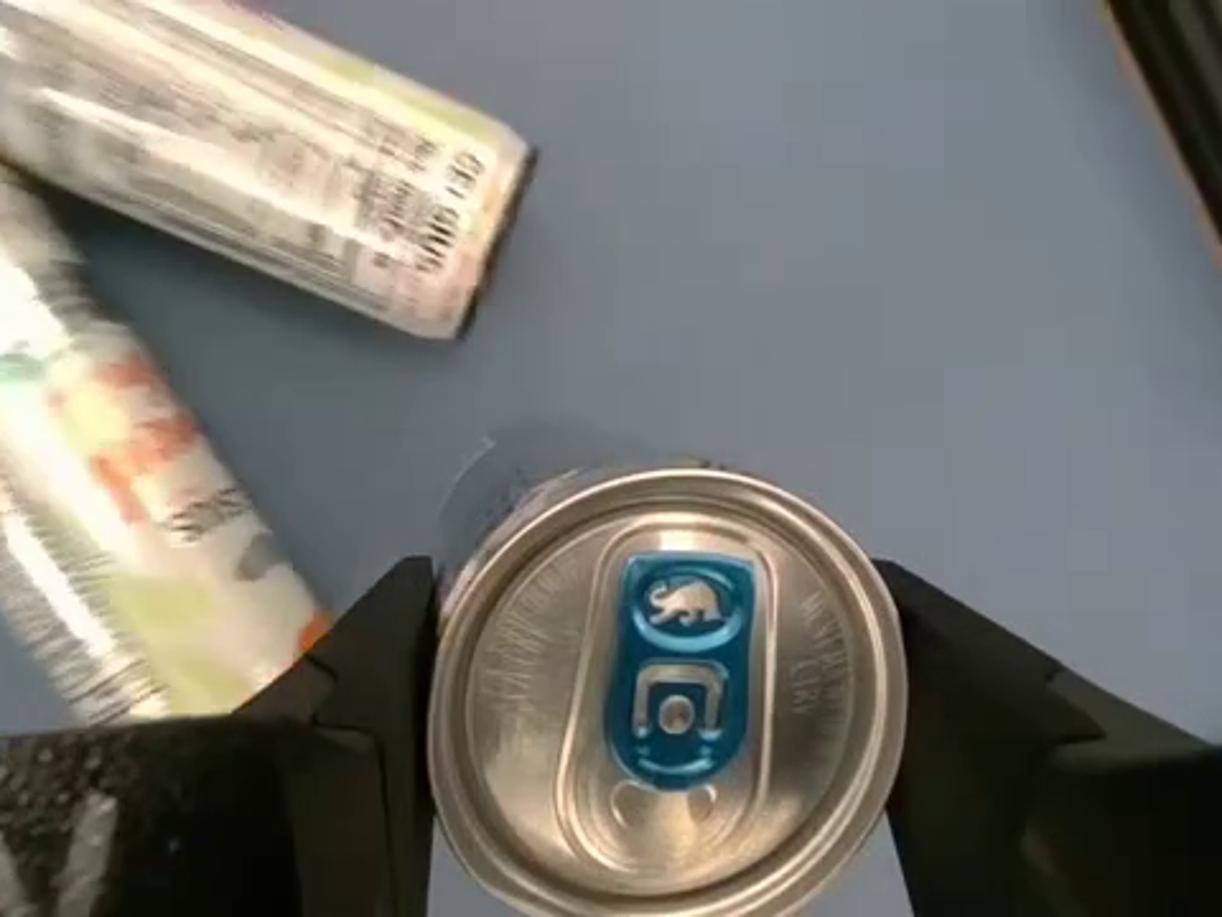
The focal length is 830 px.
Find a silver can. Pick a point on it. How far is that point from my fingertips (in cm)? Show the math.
Where the fingertips would meet: at (667, 599), depth ≈ 10.9 cm
Silver can: at (670, 686), depth ≈ 7.9 cm
Forward = object depth − fingertip depth = 7.9 − 10.9 = -3.0 cm
Right of the fingertips ≈ -0.3 cm
Down from the fingertips ≈ 0.3 cm
Distance = √(forward² + right² + down²) = √((-3.0)² + (-0.3)² + 0.3²) = 3.0 cm
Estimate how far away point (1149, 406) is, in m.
0.268
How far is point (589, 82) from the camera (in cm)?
23.9
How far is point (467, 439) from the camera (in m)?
0.232
